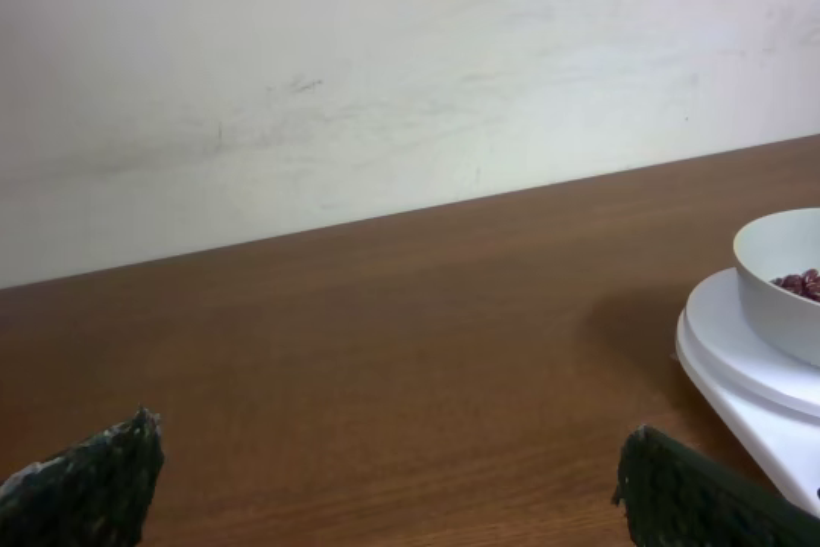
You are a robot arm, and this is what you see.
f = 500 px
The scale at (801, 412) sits 25.0 cm from the camera.
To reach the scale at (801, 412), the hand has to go right.
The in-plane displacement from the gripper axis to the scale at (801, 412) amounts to 20.7 cm to the right and 10.1 cm down.
